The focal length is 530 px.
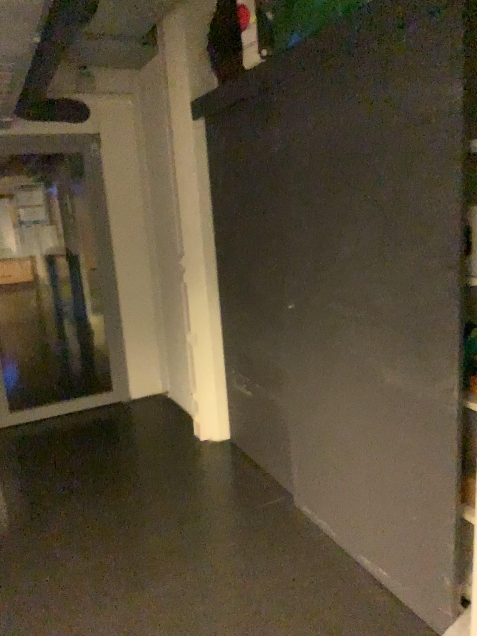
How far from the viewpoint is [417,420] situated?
179 cm

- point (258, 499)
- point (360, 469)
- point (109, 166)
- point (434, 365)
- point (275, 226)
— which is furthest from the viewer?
point (109, 166)

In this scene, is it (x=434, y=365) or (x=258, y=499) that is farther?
(x=258, y=499)

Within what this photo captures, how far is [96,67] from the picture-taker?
142 inches

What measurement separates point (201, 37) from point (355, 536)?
269cm

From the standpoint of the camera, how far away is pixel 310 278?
2.29 metres

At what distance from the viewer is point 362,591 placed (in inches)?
82.0

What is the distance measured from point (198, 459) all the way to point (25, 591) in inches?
49.3

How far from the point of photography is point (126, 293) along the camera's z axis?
13.8 feet

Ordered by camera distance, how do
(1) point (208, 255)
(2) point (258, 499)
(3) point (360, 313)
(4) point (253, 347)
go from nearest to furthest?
(3) point (360, 313), (2) point (258, 499), (4) point (253, 347), (1) point (208, 255)

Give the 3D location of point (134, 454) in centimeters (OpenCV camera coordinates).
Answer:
(-65, 91, 337)

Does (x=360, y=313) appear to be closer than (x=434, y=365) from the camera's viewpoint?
No

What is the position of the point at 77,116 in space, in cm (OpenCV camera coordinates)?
(-113, -136, 374)

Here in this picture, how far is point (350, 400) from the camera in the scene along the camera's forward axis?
7.03 ft

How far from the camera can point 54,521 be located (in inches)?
106

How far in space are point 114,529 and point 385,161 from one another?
2069 millimetres

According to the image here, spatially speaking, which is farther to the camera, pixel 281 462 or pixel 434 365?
pixel 281 462

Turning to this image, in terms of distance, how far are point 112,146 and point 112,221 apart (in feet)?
1.82

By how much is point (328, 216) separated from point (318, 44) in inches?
24.7

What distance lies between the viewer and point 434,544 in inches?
70.6

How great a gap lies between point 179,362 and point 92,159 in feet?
5.47

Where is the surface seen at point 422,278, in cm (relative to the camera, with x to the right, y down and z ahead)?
(58, -10, 167)

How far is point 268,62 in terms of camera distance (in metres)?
2.26
